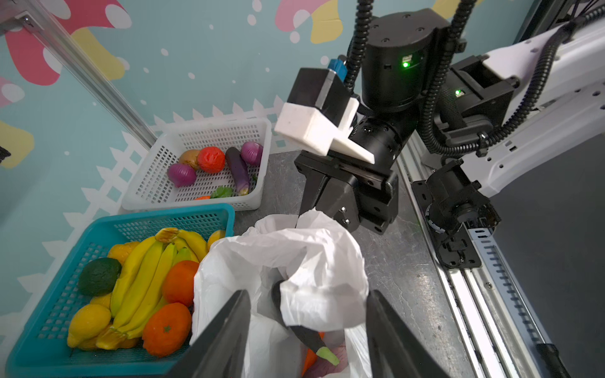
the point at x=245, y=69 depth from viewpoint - 51.5 centimetres
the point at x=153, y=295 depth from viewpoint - 42.1 centimetres
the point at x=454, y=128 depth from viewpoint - 21.4 centimetres
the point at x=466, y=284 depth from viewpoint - 40.2 centimetres
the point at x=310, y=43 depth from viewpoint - 47.6 centimetres
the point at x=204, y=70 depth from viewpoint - 51.5 centimetres
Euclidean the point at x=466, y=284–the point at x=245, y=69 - 64.3 centimetres
